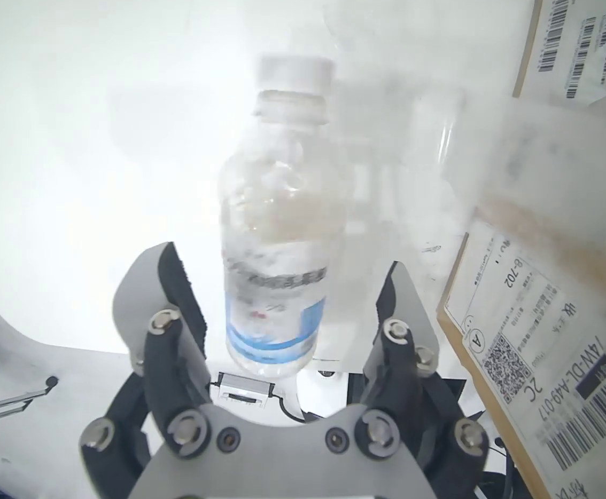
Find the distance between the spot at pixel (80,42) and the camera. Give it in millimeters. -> 131
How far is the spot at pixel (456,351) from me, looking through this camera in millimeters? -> 181
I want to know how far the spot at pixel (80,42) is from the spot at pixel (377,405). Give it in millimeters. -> 228
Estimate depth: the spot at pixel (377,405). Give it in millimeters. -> 65
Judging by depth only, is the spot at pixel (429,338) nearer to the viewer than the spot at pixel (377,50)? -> Yes.
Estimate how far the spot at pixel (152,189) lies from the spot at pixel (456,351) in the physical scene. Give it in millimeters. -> 244
